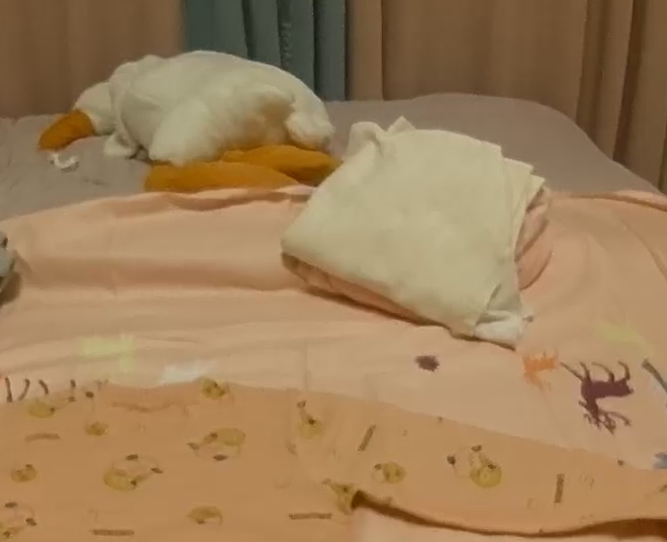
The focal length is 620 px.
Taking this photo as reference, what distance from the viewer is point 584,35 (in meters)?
1.477

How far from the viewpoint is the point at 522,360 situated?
0.640 meters

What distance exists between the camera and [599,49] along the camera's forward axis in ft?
4.931

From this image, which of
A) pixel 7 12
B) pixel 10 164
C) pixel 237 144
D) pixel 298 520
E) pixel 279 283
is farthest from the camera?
pixel 7 12

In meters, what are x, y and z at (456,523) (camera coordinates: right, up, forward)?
(0.096, -0.186, 0.435)

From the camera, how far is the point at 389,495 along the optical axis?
0.461m

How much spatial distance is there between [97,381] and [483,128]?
983mm

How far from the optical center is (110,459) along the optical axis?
0.493 metres

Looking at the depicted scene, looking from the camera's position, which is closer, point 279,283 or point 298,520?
point 298,520

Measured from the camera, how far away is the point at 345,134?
1187 mm

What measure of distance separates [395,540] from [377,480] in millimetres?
62

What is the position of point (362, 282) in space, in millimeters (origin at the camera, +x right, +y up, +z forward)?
(32, -13, 704)

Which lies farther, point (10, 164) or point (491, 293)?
point (10, 164)

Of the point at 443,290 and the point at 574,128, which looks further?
the point at 574,128

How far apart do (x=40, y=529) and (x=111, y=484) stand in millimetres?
72

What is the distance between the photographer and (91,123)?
1.242 metres

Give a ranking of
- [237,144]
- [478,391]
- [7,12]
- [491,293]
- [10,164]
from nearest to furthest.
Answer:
[478,391], [491,293], [237,144], [10,164], [7,12]

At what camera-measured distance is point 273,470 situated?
0.491 metres

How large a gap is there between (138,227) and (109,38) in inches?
32.89

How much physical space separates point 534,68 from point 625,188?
613mm

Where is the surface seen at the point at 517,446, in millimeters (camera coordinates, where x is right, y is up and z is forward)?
(166, -150, 521)

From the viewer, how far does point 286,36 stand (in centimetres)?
140.6

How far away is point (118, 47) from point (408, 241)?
1.059 metres
